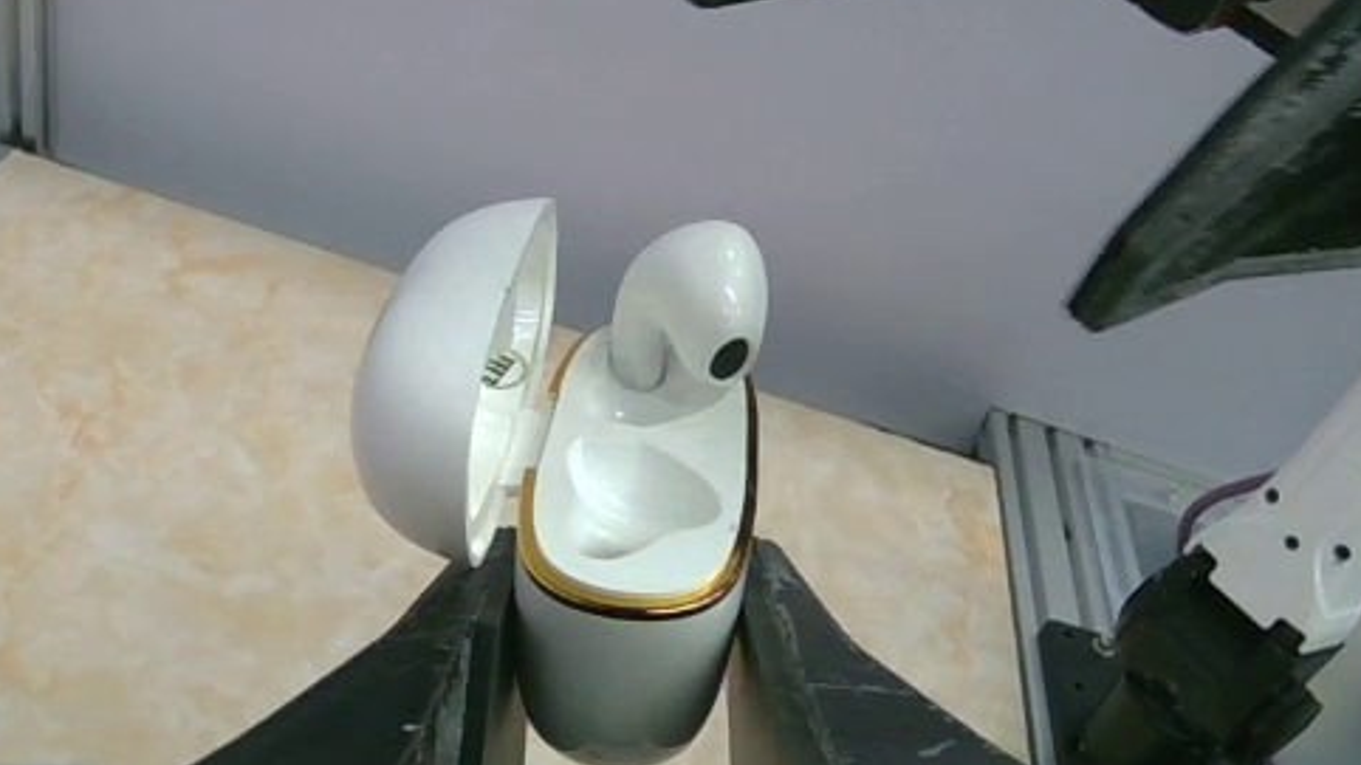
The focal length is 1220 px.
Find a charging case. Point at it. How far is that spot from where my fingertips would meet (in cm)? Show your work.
Where the fingertips would meet: at (621, 571), depth ≈ 14.9 cm
Charging case: at (605, 467), depth ≈ 12.3 cm
Ahead = object depth - fingertip depth = 12.3 - 14.9 = -2.6 cm
Right of the fingertips ≈ -0.2 cm
Down from the fingertips ≈ -1.4 cm
Straight-line distance = √(ahead² + right² + down²) = √((-2.6)² + (-0.2)² + (-1.4)²) = 3.0 cm
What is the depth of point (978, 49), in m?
0.75
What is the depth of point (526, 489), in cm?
12.1
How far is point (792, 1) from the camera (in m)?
0.75
